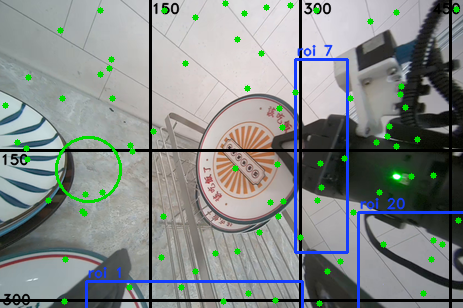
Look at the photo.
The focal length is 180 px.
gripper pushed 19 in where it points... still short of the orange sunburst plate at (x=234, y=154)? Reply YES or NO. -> NO
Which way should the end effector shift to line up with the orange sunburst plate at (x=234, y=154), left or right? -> For the orange sunburst plate at (x=234, y=154), it's right.
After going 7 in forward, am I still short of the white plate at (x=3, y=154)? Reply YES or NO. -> NO
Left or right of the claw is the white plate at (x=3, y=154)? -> Left, as far as I can tell.
